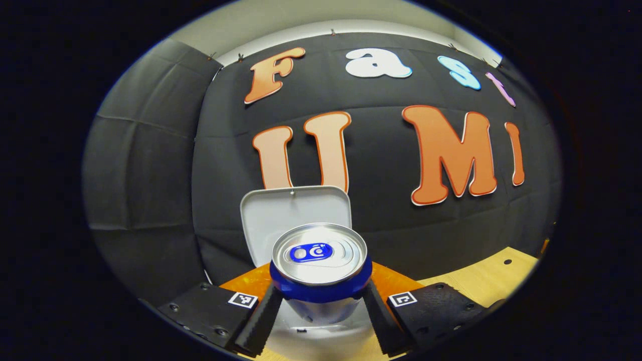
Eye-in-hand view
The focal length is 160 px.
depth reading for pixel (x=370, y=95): 425 mm.
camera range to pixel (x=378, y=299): 66 mm.
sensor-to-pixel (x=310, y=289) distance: 75 mm.
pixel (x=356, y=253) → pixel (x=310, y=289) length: 39 mm.
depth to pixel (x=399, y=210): 423 mm.
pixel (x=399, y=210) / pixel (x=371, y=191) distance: 109 mm.
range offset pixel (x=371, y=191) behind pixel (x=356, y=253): 348 mm.
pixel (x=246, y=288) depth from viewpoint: 76 mm.
